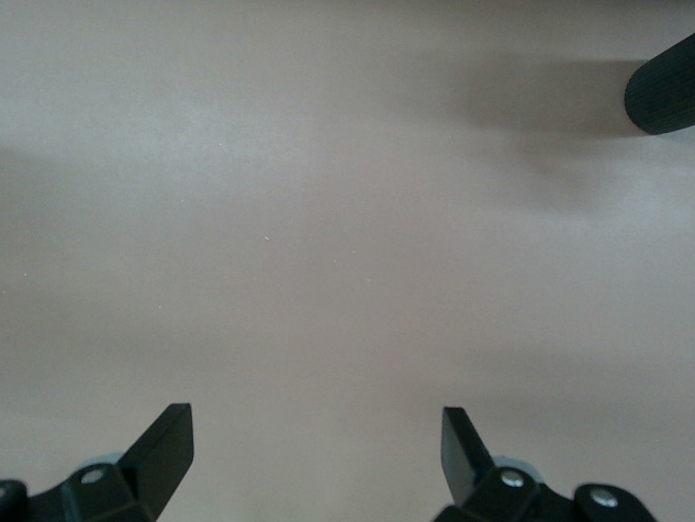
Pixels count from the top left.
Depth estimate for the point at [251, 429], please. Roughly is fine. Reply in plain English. The point at [251, 429] appears at a camera distance of 62 cm.
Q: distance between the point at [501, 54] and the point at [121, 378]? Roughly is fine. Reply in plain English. The distance separating the point at [501, 54] and the point at [121, 378] is roughly 70 cm.
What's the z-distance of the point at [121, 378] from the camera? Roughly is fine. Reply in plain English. The camera is separated from the point at [121, 378] by 63 cm.
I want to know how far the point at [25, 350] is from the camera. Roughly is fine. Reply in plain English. The point at [25, 350] is at a depth of 63 cm.
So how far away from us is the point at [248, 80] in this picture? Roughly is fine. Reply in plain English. The estimated depth of the point at [248, 80] from the camera is 58 cm.
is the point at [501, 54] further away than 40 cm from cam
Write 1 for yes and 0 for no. 1
